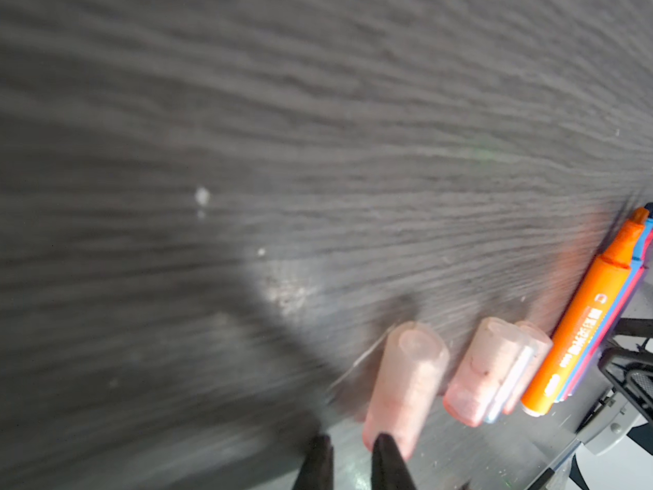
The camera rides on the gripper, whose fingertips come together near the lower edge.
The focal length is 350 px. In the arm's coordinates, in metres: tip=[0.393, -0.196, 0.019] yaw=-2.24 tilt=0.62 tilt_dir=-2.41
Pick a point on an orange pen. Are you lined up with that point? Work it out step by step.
Orange pen: pixel (605, 280)
Where the gripper would land if it went straight down: (332, 438)
Gap right in the image: about 0.150 m
Gap up in the image: about -0.005 m (measured in the arm's xy plane; from this camera angle, the point appears above the landing spot)
Image right, in the arm's axes = (cos(yaw), sin(yaw)) = (cos(-2.24), sin(-2.24)) = (-0.620, -0.784)
Image up, in the arm's axes = (-sin(yaw), cos(yaw)) = (0.784, -0.620)
Move = gap right * image right + gap up * image up = 0.150 * (-0.620, -0.784) + (-0.005) * (0.784, -0.620) = (-0.097, -0.114) m
New position = tip + move = (0.393, -0.196) + (-0.097, -0.114) = (0.296, -0.310) m
Length of the move = sqrt((-0.097)^2 + (-0.114)^2) = 0.150 m
Lined up (within 0.02 m)? 0.150 >= 0.02, so no
